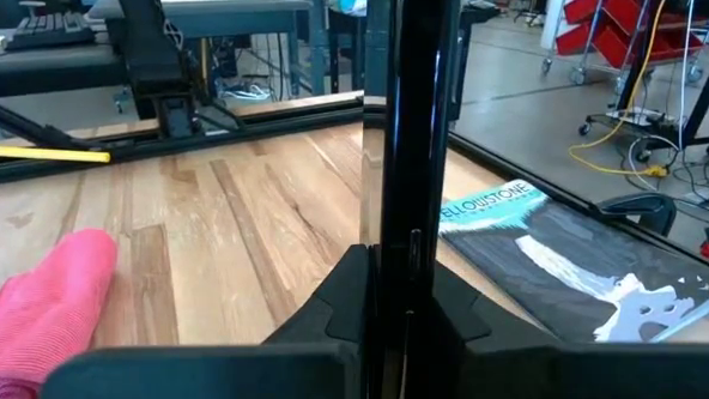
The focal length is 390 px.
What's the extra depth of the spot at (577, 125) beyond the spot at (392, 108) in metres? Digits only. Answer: 3.24
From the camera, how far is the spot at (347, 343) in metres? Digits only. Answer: 0.06
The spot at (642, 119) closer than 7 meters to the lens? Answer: yes
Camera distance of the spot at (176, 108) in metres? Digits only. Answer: 0.56
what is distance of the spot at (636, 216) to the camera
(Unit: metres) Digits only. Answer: 0.41
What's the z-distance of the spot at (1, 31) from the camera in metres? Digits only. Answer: 0.90
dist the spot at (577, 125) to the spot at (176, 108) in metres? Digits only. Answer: 3.52
